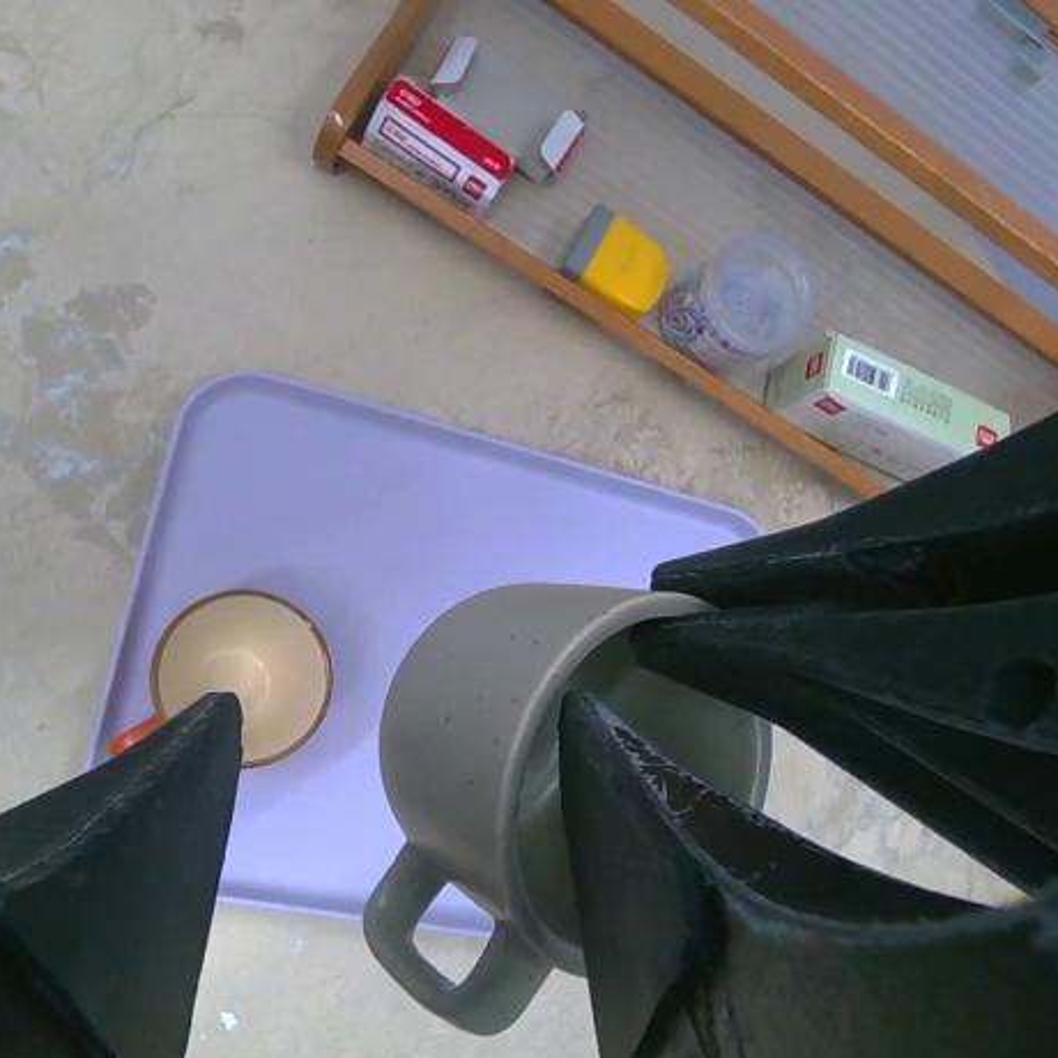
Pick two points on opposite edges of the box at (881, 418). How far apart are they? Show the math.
True span ≈ 5.8 cm
Opposite edges: (861, 461), (908, 366)
Span in the image = √((908 − 861)² + (461 − 366)²) = 106 px
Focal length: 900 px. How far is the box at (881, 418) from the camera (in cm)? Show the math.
Depth = focal length × true span ÷ span in the image = 900 × 5.8 ÷ 106 = 49.2 cm
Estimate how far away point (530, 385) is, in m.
0.455
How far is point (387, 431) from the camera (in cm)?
42.1
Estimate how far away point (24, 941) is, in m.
0.070
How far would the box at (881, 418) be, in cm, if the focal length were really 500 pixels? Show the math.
Depth = focal length × true span ÷ span in the image = 500 × 5.8 ÷ 106 = 27.4 cm
